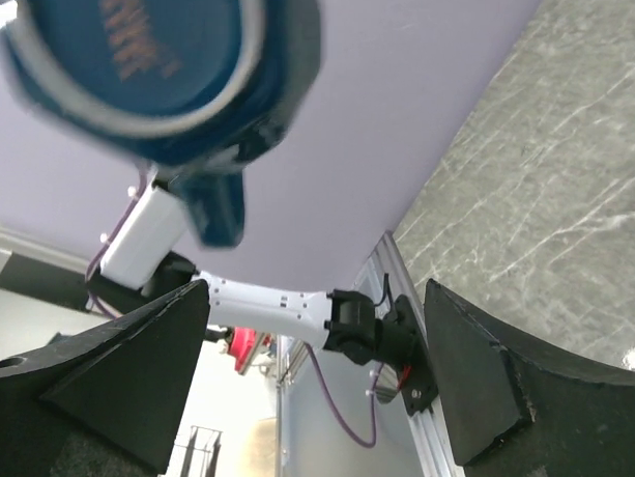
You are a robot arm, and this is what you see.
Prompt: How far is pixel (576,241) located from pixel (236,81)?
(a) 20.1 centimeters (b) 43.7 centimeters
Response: b

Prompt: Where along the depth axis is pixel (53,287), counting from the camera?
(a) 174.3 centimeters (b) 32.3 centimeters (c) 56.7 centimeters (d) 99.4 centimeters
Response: d

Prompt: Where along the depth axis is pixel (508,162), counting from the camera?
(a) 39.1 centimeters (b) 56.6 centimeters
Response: b

